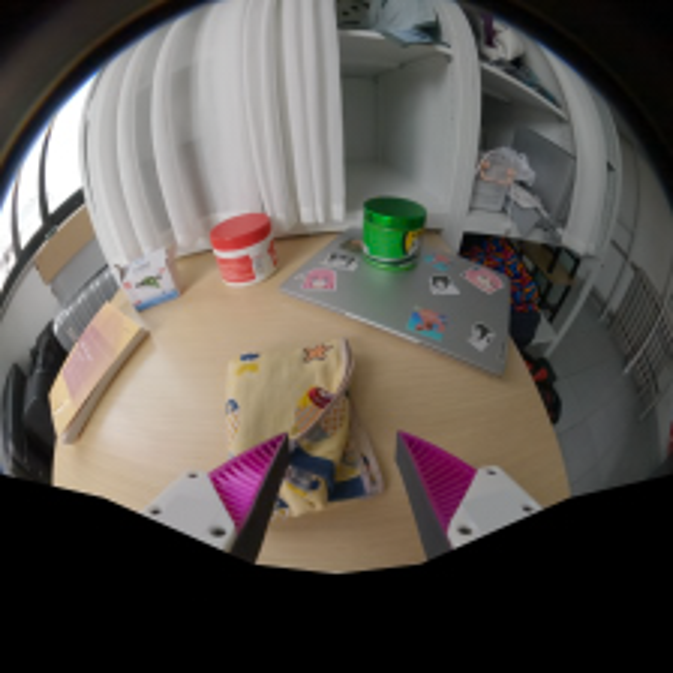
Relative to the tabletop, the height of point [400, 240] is 0.069 m.
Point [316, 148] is 0.183 m above the tabletop.
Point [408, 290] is 0.017 m above the tabletop.
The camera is 0.235 m above the tabletop.
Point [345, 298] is 0.016 m above the tabletop.
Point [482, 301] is 0.018 m above the tabletop.
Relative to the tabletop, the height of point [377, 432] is 0.000 m.
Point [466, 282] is 0.019 m above the tabletop.
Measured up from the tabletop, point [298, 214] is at 0.069 m.
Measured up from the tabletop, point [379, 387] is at 0.000 m.
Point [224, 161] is 0.182 m above the tabletop.
